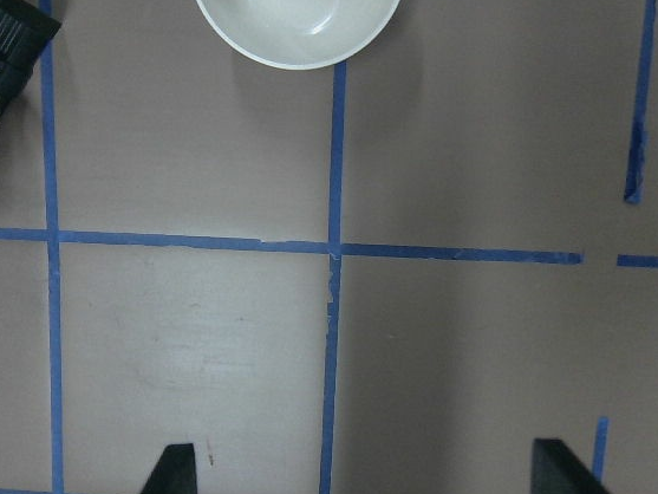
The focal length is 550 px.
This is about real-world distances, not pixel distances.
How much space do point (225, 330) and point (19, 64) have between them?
0.891 feet

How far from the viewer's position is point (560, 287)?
468 mm

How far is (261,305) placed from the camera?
0.47 m

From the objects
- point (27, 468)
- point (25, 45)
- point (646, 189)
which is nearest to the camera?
point (25, 45)

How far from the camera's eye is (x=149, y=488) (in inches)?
4.71

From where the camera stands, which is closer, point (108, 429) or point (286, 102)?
point (286, 102)

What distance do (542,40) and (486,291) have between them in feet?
0.69

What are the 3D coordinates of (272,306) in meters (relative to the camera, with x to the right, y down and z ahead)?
(-0.049, 0.052, 0.471)

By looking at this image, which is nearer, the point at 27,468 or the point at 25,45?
the point at 25,45

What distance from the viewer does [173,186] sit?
18.04 inches

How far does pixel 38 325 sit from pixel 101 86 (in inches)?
8.37

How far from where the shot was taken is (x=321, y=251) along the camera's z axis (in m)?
0.47

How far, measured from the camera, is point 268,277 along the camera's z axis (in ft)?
1.53

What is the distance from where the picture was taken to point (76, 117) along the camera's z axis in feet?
1.48

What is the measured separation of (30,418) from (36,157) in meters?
0.23

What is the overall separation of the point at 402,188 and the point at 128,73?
245 mm

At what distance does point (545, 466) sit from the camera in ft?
0.45

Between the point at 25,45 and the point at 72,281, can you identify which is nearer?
the point at 25,45

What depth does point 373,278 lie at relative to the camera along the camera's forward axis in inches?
18.42

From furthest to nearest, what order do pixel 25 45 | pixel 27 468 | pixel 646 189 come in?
pixel 27 468 > pixel 646 189 > pixel 25 45

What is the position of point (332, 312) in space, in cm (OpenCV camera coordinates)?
(0.3, 5.7, 47.1)

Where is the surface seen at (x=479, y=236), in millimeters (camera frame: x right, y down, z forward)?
(126, -8, 463)

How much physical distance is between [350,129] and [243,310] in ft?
0.58
